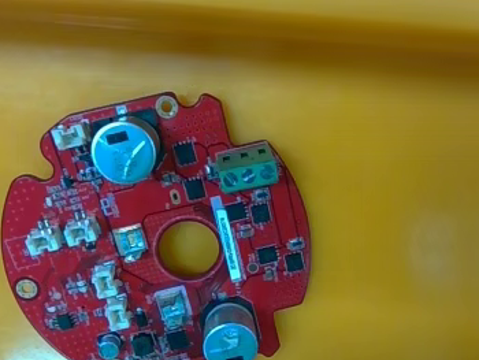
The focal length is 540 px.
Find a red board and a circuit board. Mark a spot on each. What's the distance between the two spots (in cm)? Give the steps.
Red board: pixel (62, 282), depth ≈ 16.9 cm
Circuit board: pixel (84, 258), depth ≈ 16.5 cm
Offset across the image ≈ 1.1 cm
Depth offset = 16.9 − 16.5 = 0.4 cm
Total distance = √(offset across the image² + depth offset²) = √(1.1² + 0.4²) = 1.2 cm
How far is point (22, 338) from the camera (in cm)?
18.5
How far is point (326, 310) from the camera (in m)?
0.179
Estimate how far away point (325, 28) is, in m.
0.144
